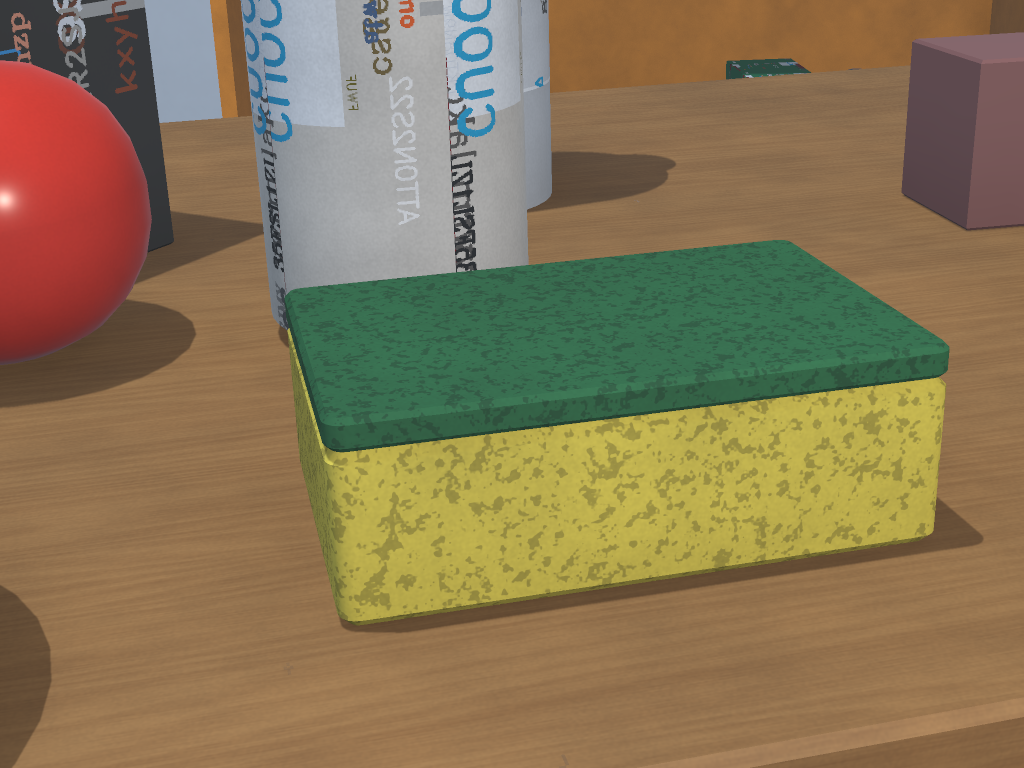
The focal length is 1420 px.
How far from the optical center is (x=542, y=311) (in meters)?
0.269

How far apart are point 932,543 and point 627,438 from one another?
0.065 metres

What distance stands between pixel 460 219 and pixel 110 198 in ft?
0.275

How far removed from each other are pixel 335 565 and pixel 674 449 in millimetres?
60

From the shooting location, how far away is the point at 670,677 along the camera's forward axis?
22.3 cm

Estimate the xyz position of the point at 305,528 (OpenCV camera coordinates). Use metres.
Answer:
(-0.040, 0.028, 0.273)

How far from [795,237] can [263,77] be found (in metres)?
0.185

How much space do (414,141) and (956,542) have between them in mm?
152

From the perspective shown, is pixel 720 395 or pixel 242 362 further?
pixel 242 362

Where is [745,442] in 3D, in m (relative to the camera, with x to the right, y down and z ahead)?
(0.040, 0.010, 0.243)

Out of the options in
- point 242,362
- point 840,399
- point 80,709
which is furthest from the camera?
point 242,362

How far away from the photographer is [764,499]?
0.812ft

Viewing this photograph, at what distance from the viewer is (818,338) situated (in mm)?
251

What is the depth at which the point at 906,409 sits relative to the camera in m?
0.248

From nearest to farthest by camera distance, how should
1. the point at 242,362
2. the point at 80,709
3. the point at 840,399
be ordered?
the point at 80,709 < the point at 840,399 < the point at 242,362

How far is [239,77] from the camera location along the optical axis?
1455 mm

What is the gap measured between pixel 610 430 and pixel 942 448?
0.317ft

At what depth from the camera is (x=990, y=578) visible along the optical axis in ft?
0.813

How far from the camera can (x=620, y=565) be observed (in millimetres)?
246

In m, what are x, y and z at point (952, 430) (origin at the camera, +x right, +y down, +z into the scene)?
(0.095, 0.010, 0.306)

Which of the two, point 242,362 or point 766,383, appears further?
point 242,362

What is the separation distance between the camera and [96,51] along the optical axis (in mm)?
420
